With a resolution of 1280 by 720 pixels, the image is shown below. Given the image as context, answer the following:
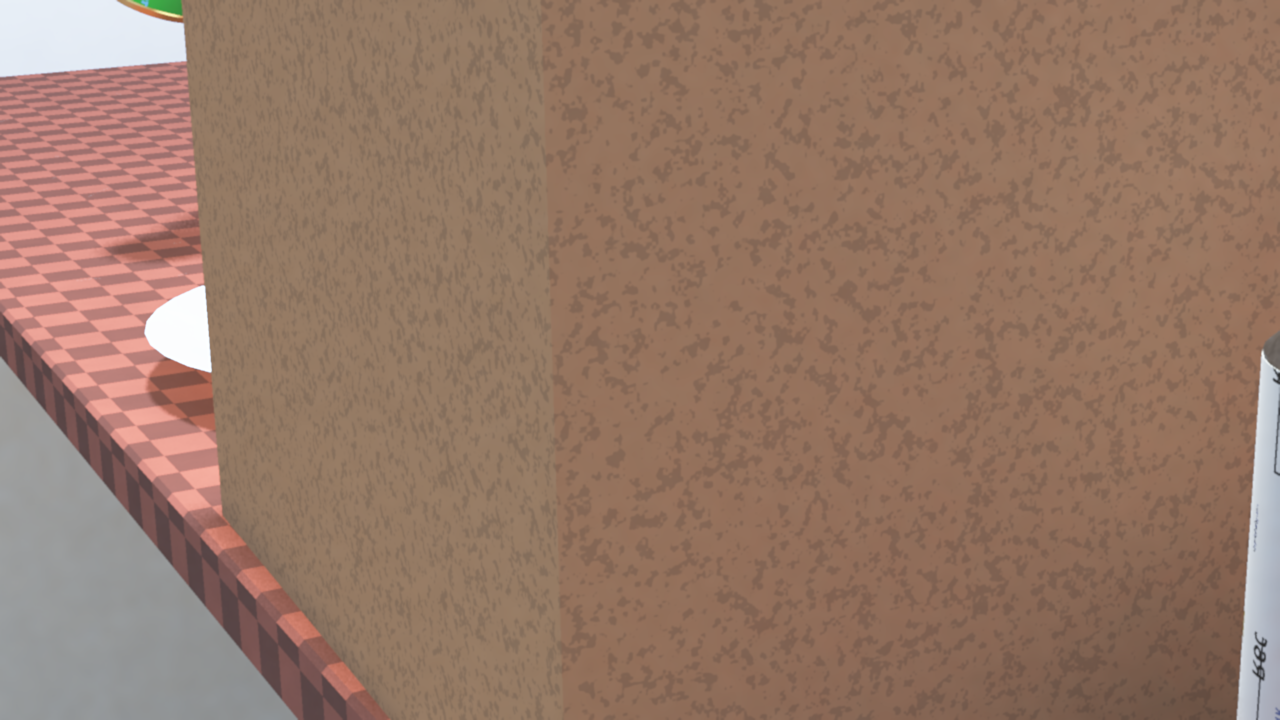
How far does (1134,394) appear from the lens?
1.640 ft

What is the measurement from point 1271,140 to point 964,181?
0.283 ft

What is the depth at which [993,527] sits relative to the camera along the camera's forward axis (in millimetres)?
492

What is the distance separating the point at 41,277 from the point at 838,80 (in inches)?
27.76

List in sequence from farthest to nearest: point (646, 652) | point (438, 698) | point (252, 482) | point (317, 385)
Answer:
point (252, 482), point (317, 385), point (438, 698), point (646, 652)

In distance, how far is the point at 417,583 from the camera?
53.6 cm

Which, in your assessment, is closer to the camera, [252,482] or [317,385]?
[317,385]

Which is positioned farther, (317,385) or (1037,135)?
(317,385)

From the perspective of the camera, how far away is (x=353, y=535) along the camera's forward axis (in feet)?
1.914

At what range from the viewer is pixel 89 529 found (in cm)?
183.4

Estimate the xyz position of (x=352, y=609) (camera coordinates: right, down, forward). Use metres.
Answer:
(-0.081, 0.070, 0.595)

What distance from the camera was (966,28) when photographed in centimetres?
45.4

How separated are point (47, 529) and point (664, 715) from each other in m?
1.448

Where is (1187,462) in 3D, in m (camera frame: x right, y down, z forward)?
(0.133, 0.025, 0.513)

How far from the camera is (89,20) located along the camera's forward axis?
5.666 ft

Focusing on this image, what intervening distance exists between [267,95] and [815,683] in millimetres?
241

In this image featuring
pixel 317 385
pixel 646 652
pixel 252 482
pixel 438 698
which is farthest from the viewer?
pixel 252 482

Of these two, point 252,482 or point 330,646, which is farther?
point 252,482

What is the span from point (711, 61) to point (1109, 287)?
119 millimetres

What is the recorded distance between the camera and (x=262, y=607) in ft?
2.156

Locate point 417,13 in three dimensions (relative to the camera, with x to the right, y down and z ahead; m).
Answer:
(-0.050, -0.078, 0.476)

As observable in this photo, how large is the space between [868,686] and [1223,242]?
13.4 cm

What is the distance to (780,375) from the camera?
456 millimetres
